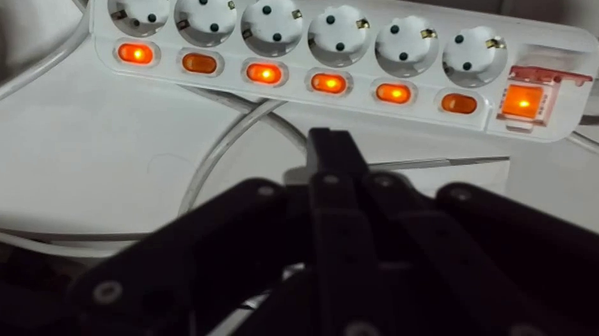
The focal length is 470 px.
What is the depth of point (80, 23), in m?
0.321
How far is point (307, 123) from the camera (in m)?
0.373
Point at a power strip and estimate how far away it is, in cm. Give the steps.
Position in the image: (485, 73)
Edge pixels: (91, 13), (589, 89)
Apparent size = √((589 - 91)² + (89 - 13)²) = 504 px
Actual size ≈ 31.4 cm
Depth = focal length · actual size / apparent size = 470 · 31.4 / 504 = 29.3 cm
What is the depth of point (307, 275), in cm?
9.4
